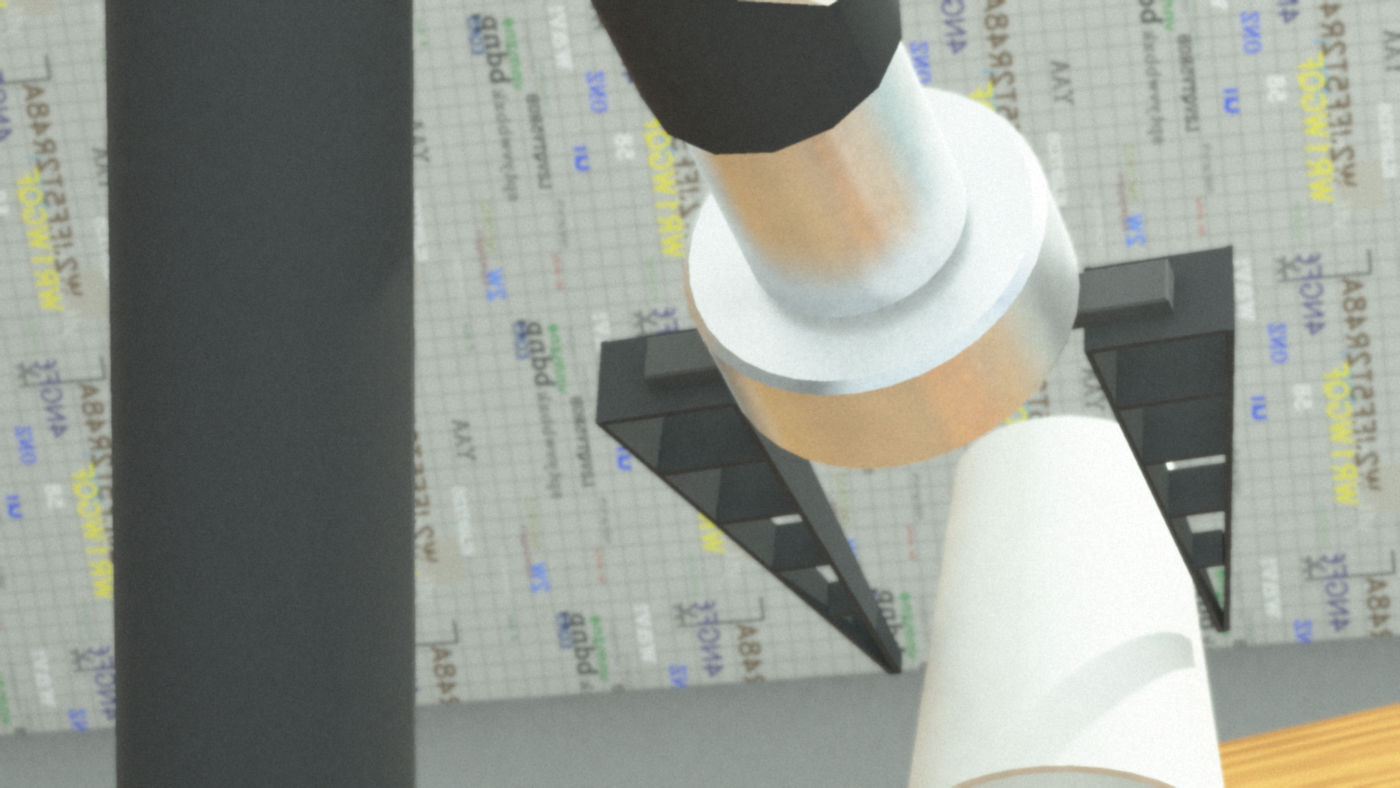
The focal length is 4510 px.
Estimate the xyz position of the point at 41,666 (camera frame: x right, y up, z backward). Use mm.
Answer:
(-567, -235, -3879)

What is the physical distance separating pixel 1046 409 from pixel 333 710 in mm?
2948

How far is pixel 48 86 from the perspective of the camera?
145.19 inches

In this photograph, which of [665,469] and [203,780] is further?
[665,469]

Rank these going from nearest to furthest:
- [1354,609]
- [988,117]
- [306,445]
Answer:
[306,445]
[988,117]
[1354,609]

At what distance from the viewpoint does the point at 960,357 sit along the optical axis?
2.885ft

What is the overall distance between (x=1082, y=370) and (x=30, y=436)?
887mm

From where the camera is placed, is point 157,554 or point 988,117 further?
point 988,117

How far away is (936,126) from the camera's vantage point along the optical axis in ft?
2.879

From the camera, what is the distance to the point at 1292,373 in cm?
366.3

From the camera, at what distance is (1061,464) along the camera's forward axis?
1028 mm

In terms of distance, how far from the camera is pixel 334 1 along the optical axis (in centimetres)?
75.1

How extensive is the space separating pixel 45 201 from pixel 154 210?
3003 mm

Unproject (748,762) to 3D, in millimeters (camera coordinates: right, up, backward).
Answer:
(39, -299, -3663)

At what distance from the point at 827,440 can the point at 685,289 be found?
43mm

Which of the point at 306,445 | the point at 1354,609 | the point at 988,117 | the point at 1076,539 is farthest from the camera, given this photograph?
the point at 1354,609

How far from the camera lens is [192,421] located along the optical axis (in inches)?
29.90

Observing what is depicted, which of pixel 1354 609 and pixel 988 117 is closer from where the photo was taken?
pixel 988 117

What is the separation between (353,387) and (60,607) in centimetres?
313.7

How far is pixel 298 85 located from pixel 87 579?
10.284 ft

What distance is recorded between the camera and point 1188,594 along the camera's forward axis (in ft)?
3.361

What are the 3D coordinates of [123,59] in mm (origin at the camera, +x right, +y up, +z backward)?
(-97, 56, -759)

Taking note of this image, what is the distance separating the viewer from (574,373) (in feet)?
12.236
